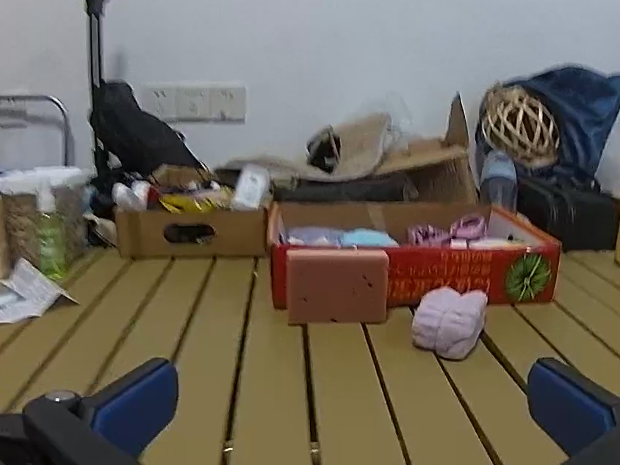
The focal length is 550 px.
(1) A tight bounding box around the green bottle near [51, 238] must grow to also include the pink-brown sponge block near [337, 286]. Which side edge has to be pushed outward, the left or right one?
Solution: right
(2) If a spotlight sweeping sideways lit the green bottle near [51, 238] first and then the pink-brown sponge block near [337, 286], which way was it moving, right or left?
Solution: right
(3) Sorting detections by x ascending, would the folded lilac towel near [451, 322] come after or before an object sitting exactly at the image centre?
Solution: after
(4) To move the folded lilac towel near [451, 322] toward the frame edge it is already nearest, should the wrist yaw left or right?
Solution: left
